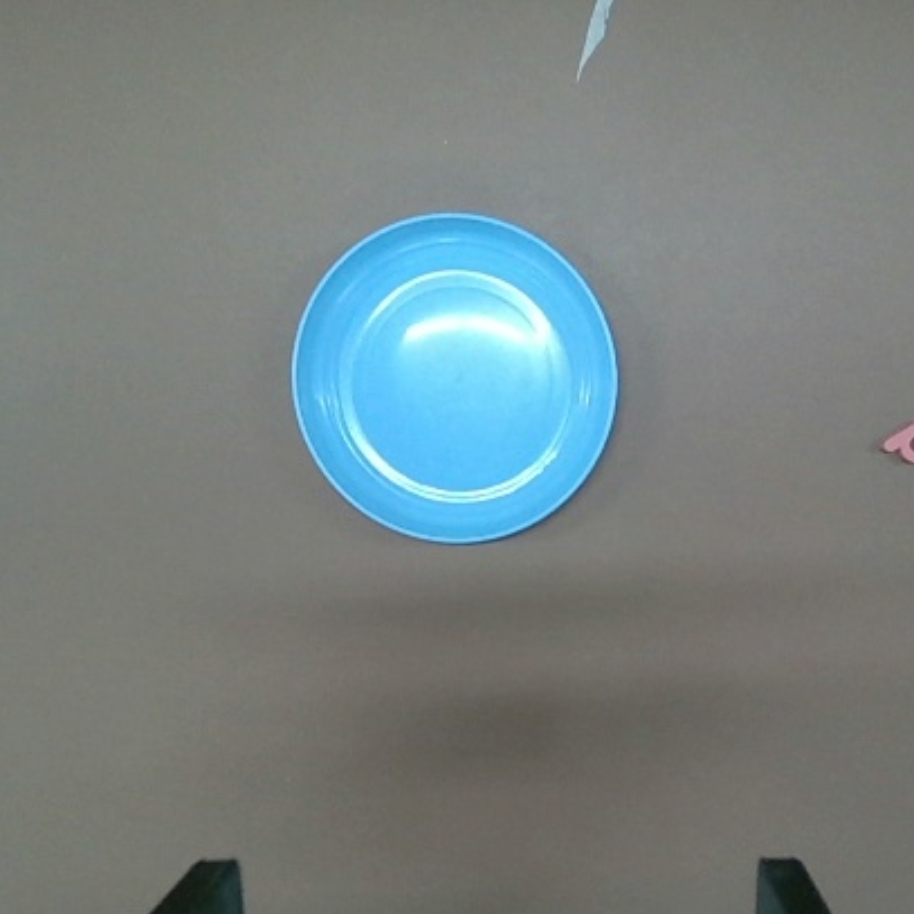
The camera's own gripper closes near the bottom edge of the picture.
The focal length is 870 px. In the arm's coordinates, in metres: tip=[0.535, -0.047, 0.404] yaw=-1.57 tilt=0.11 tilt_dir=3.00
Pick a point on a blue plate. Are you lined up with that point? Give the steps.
Blue plate: pixel (452, 360)
Where the gripper would land: (550, 517)
Error right in the image ≈ -0.060 m
Error up in the image ≈ 0.102 m
Image right, in the arm's axes = (cos(yaw), sin(yaw)) = (cos(-1.57), sin(-1.57)) = (0.001, -1.000)
Image up, in the arm's axes = (-sin(yaw), cos(yaw)) = (1.000, 0.001)
Move = error right × image right + error up × image up = -0.060 × (0.001, -1.000) + 0.102 × (1.000, 0.001) = (0.102, 0.060) m
New position = tip + move = (0.535, -0.047) + (0.102, 0.060) = (0.637, 0.013) m
Distance to move = √(0.102² + 0.060²) = 0.118 m
Lined up (within 0.02 m)? 0.118 ≥ 0.02, so no
